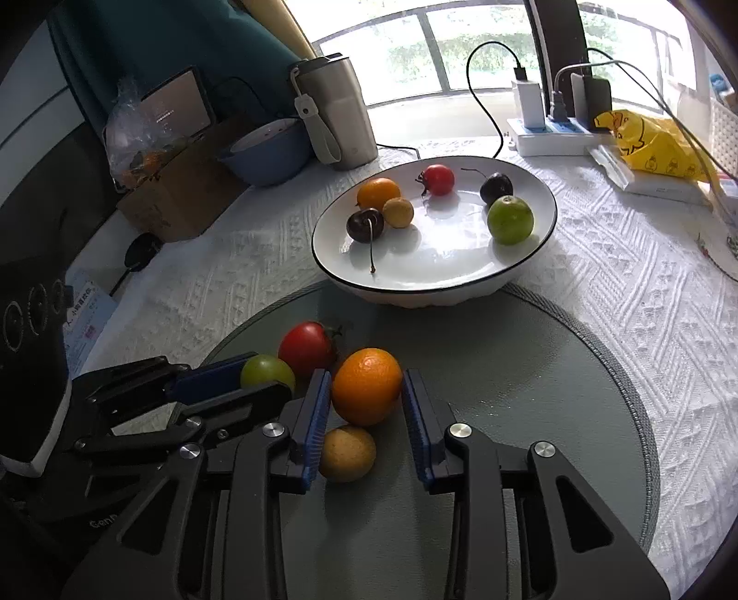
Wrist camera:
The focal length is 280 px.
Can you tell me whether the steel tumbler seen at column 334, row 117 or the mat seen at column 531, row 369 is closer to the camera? The mat.
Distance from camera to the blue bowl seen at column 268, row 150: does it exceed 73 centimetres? No.
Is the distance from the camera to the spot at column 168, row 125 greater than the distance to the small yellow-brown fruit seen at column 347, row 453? Yes.
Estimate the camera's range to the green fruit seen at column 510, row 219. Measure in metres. 0.150 metres.
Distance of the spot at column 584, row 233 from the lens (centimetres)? 15.8 centimetres.
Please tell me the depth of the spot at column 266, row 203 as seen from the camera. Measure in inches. 14.6 inches.
